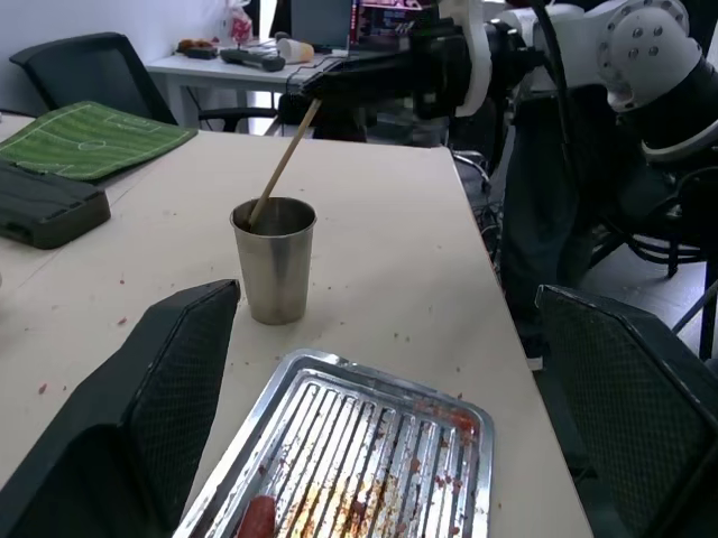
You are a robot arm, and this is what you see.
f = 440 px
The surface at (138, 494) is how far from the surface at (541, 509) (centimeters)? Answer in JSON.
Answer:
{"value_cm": 22.5}
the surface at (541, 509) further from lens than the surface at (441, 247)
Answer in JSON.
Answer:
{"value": false}
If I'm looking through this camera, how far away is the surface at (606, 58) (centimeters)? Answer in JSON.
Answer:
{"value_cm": 28.0}
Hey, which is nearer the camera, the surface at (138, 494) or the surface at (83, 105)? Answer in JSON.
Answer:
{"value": "surface at (138, 494)"}
